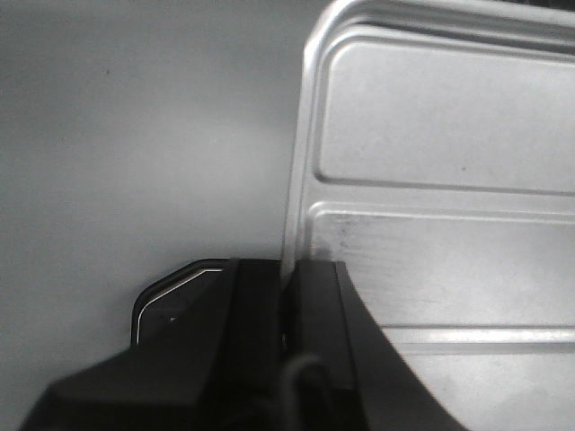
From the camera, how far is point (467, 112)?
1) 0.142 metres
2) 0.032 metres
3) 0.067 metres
1
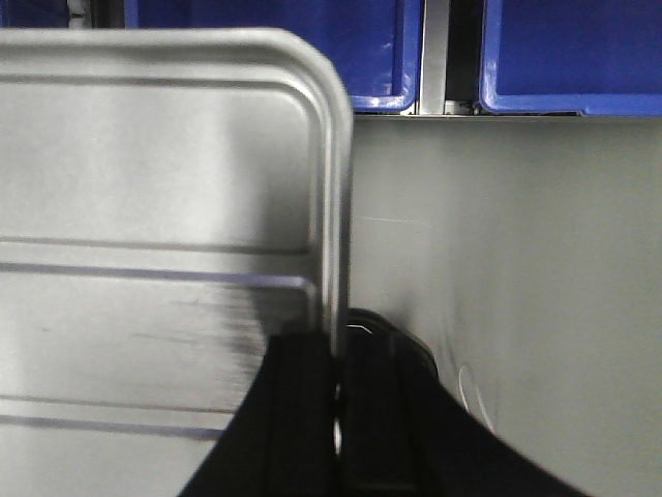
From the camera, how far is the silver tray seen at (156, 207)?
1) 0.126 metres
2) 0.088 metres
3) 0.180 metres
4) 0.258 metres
1
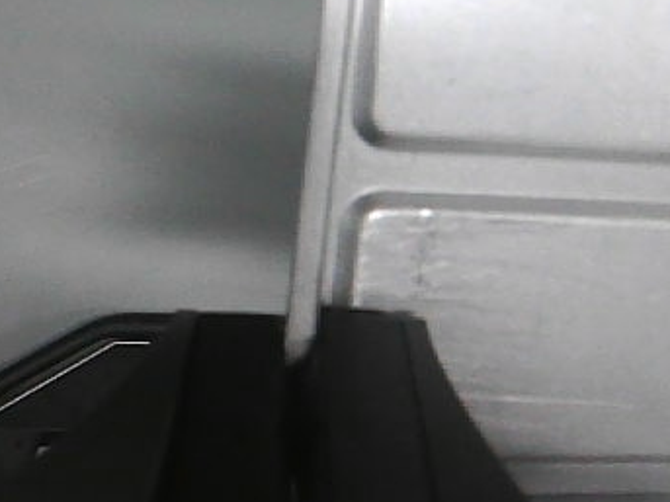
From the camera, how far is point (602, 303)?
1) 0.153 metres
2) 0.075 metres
1
